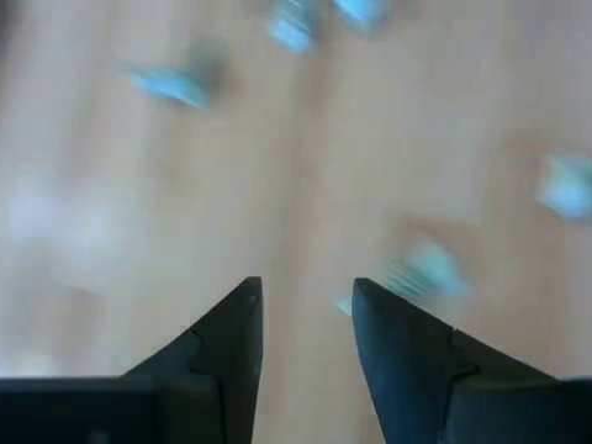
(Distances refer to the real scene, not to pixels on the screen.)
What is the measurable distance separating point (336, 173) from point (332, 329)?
0.092 metres

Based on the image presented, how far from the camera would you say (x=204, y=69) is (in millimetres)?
289

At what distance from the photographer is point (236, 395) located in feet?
0.223

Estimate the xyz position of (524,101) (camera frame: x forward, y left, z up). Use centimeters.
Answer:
(22.2, -12.3, 6.5)

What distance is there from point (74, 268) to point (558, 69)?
331 mm

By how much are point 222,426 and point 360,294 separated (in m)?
0.050

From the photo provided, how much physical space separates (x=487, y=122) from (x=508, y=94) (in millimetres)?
19

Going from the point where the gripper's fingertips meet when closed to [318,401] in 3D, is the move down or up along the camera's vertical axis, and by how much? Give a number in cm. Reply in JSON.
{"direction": "down", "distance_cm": 7.8}

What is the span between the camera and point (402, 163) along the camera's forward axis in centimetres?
23.3

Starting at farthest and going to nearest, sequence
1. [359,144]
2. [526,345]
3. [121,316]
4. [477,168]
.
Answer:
[121,316] > [359,144] > [477,168] > [526,345]

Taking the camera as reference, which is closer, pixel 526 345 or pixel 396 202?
pixel 526 345

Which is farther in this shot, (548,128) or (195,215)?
(195,215)

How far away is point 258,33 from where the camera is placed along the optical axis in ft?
0.924

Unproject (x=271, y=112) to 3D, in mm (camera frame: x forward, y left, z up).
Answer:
(265, 16, 72)

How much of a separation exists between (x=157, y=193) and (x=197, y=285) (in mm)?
75

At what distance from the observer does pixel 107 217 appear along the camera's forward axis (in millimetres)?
285

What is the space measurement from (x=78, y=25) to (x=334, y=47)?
23.8 centimetres

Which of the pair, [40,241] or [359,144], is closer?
[359,144]

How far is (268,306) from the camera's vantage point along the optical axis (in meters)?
0.237

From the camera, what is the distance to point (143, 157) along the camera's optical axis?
11.31 inches

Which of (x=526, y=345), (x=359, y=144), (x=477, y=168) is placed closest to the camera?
(x=526, y=345)

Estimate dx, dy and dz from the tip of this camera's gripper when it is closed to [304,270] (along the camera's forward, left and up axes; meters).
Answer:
(0.126, -0.001, -0.009)

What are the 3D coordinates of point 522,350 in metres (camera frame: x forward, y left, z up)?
(0.197, -0.109, -0.062)

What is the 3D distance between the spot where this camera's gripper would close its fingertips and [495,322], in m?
0.136

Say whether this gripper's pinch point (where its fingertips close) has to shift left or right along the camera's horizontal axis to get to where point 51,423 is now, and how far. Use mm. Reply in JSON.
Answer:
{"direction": "left", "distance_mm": 26}

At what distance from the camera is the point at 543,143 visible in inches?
8.45

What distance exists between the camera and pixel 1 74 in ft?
1.167
